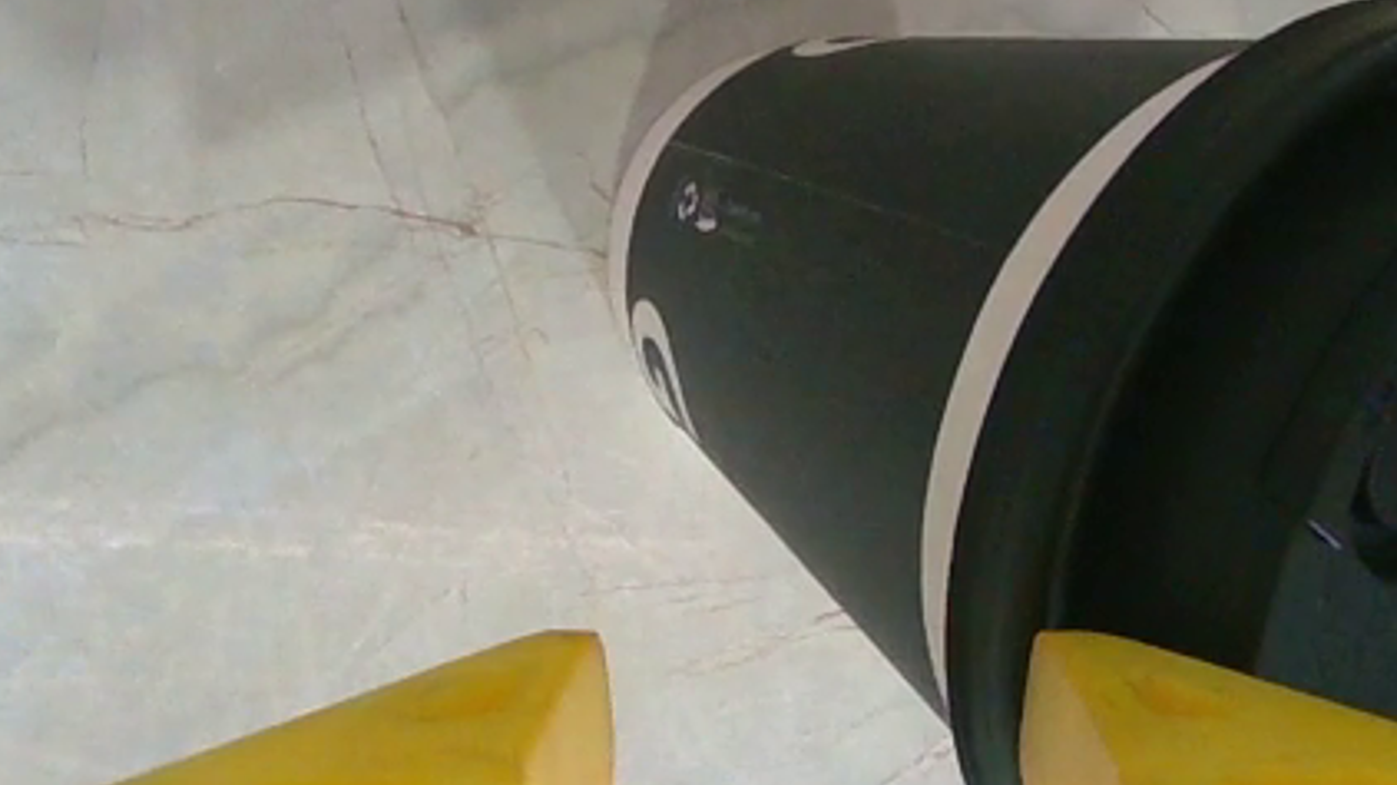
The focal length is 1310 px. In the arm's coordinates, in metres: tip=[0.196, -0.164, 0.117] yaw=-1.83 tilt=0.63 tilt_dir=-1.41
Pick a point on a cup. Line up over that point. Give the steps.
Cup: pixel (862, 309)
Spot straight below the gripper: (399, 345)
Error right in the picture ~ 0.022 m
Error up in the picture ~ 0.019 m
Picture right, in the arm's axes = (cos(yaw), sin(yaw)) = (cos(-1.83), sin(-1.83)) = (-0.256, -0.967)
Picture up, in the arm's axes = (-sin(yaw), cos(yaw)) = (0.967, -0.256)
Move = error right * picture right + error up * picture up = 0.022 * (-0.256, -0.967) + 0.019 * (0.967, -0.256) = (0.013, -0.026) m
New position = tip + move = (0.196, -0.164) + (0.013, -0.026) = (0.209, -0.190) m
Distance to move = sqrt(0.013**2 + (-0.026)**2) = 0.029 m
Lined up before the move (within 0.02 m)? 0.029 >= 0.02, so no
